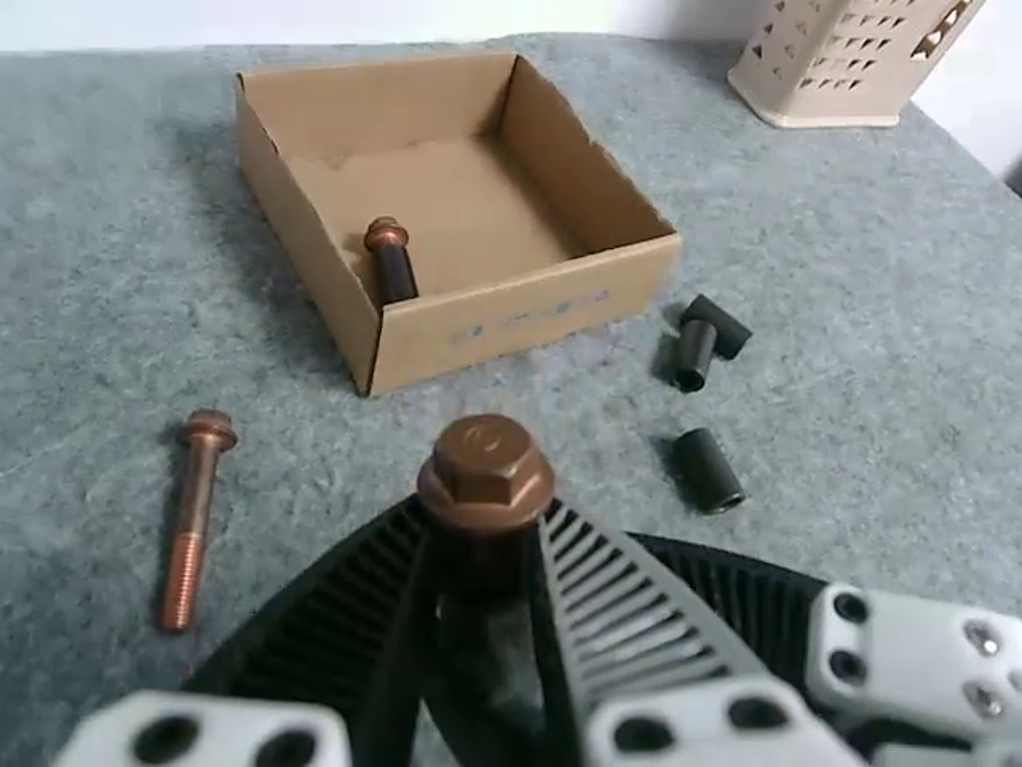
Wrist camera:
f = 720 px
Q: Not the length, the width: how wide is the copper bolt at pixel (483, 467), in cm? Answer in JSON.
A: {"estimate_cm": 2.0}
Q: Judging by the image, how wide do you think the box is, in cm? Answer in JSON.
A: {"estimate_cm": 16.2}
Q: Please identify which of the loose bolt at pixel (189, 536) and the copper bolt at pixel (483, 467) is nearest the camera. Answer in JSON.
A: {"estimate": "copper bolt"}
